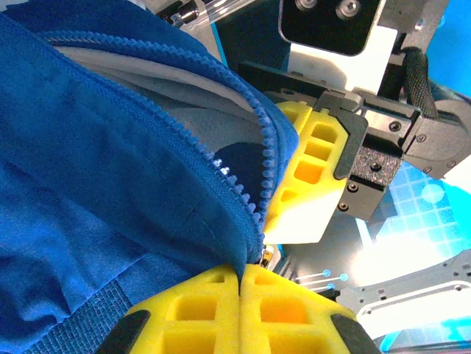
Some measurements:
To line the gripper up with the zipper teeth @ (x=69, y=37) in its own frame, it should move 6.8 cm to the left and 7.1 cm up.
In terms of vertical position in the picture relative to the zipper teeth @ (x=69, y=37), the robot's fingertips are further down.
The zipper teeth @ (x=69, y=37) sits 11.3 cm from the gripper's fingertips.
